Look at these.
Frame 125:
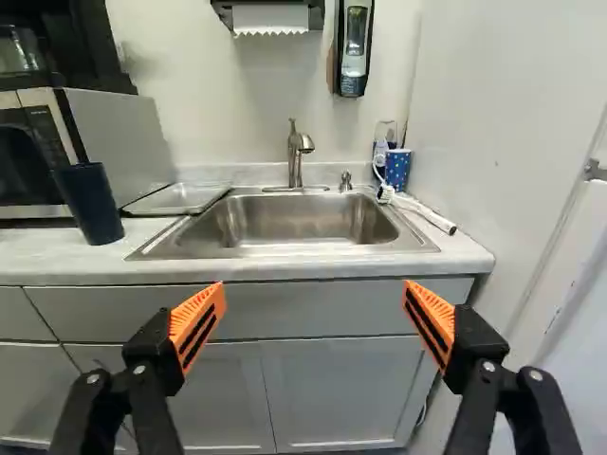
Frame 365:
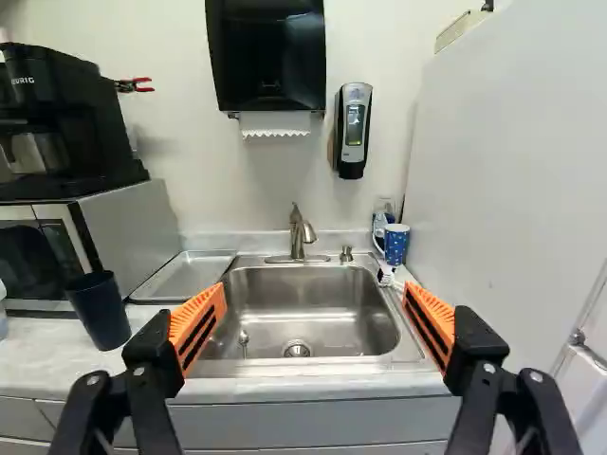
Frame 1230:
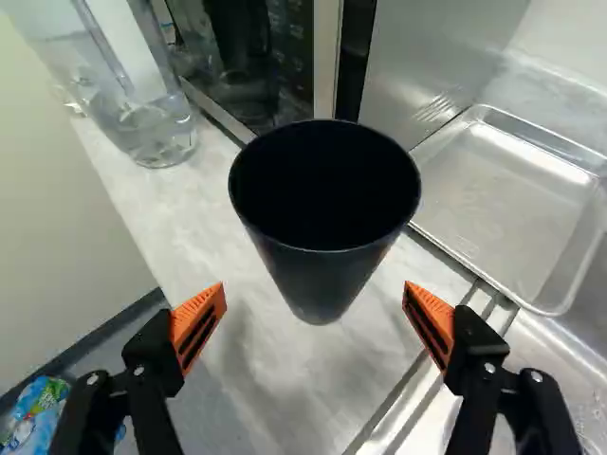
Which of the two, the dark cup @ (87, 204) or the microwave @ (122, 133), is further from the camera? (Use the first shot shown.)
The microwave is farther.

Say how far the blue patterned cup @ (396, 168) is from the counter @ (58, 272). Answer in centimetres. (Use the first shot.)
Estimated: 91.3 centimeters.

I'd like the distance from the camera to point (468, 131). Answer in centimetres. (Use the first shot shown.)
Roughly 50.3 centimeters.

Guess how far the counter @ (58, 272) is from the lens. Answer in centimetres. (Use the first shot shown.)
That's 42.7 centimeters.

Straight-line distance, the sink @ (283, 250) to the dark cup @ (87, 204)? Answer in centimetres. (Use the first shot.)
roughly 41.5 centimeters

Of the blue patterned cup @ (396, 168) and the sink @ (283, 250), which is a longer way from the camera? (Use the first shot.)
The blue patterned cup, I'd say.

